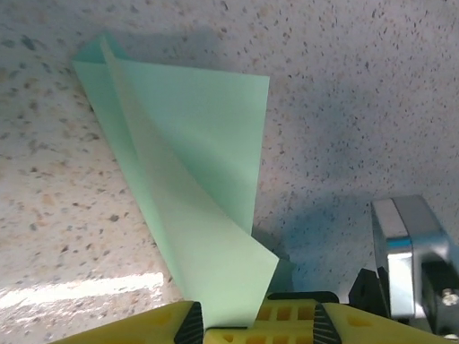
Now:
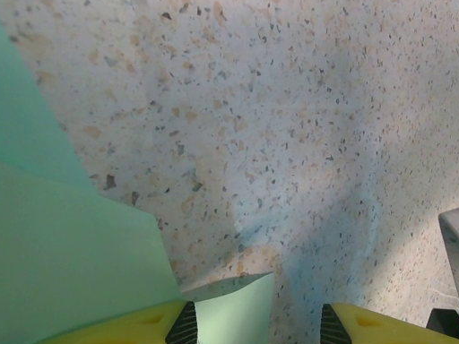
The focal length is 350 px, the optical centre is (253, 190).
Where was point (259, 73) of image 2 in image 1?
[322, 110]
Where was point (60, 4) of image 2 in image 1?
[257, 66]
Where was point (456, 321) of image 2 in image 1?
moved
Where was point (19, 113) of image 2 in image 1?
[234, 99]
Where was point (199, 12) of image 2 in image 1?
[302, 77]
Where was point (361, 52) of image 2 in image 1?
[383, 114]
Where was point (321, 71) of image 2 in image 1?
[355, 118]
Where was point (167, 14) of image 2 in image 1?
[290, 76]
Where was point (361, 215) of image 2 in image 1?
[366, 213]
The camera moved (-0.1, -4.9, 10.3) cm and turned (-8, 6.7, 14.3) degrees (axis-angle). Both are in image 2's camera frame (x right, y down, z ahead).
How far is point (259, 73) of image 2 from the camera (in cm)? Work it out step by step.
In image 1: (322, 110)
Lens distortion: small
With the camera's turn undone = (322, 110) rotated by (8, -6.7, -14.3) degrees = (254, 48)
Parallax in y = 48 - 73 = -25 px
Pixels from centre = 48 - 190 = -142 px
Depth = (focal length * move down - pixels from centre * move ahead) / parallax = (350 * (-4.9) - (-142) * 10.3) / (-25) = (-1715 - (-1462.6)) / (-25) = -252.4 / (-25) = 10.1 cm
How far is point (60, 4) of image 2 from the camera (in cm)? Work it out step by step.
In image 1: (257, 66)
Lens distortion: small
With the camera's turn undone = (257, 66) rotated by (8, -6.7, -14.3) degrees = (176, 15)
Parallax in x = 176 - 60 = 116 px
Pixels from centre = 176 - 253 = -77 px
Depth = (focal length * move right - pixels from centre * move ahead) / parallax = (350 * (-0.1) - (-77) * 10.3) / 116 = (-35 - (-793.1)) / 116 = 758.1 / 116 = 6.5 cm
